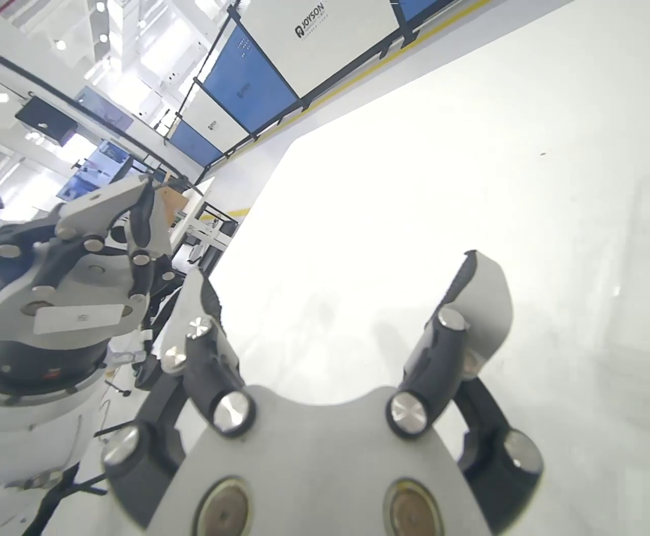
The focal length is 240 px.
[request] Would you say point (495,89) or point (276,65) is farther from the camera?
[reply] point (276,65)
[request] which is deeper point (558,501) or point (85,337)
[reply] point (85,337)
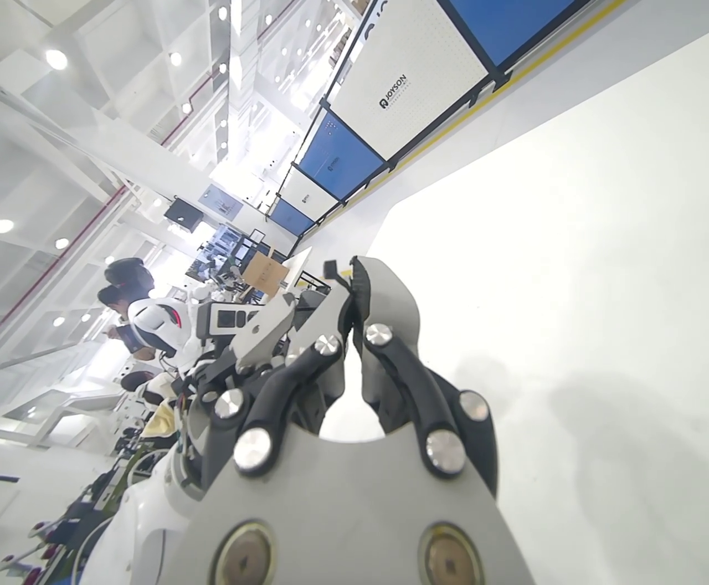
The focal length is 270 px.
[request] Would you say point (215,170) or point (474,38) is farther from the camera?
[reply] point (215,170)
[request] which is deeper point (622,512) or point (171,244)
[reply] point (171,244)
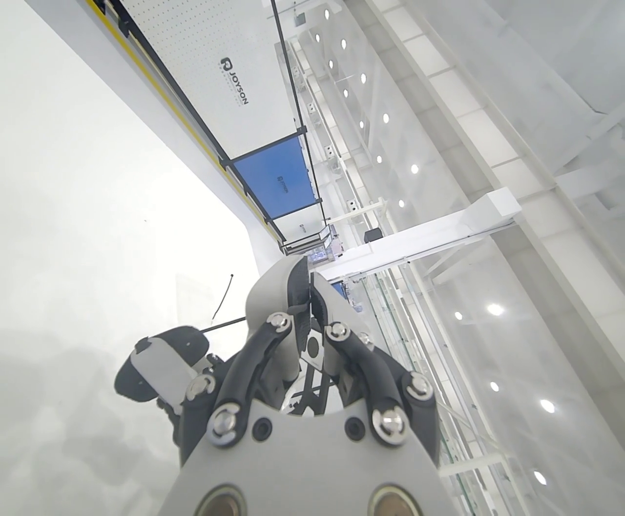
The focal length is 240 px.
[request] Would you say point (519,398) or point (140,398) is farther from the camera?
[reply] point (519,398)
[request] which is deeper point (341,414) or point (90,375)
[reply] point (90,375)
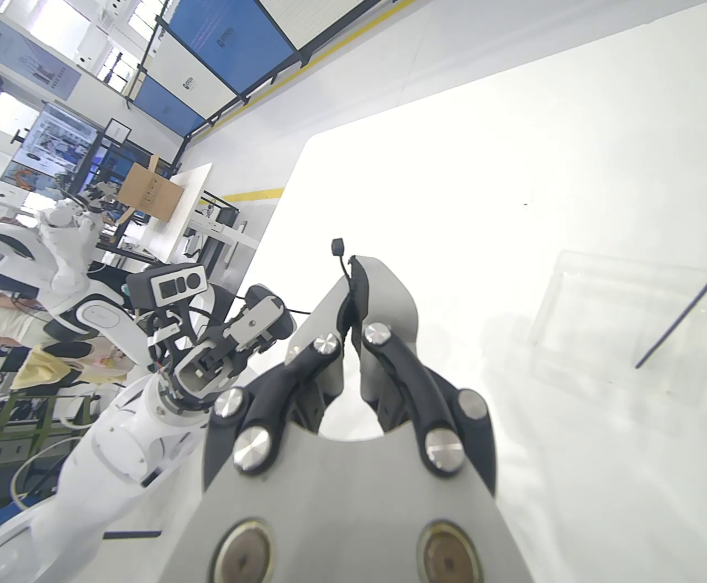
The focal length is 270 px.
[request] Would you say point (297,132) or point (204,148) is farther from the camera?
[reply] point (204,148)
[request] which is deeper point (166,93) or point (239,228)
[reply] point (166,93)
